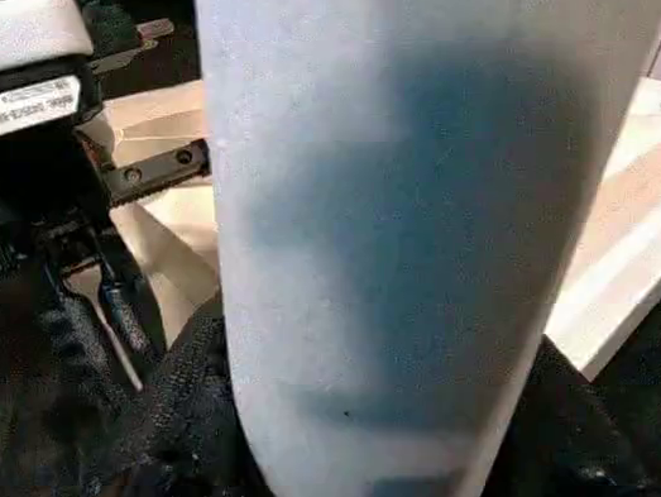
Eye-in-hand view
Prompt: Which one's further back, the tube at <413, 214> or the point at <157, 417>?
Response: the point at <157, 417>

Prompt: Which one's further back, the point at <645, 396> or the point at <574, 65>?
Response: the point at <645, 396>

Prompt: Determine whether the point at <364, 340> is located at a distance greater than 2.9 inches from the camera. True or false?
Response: false

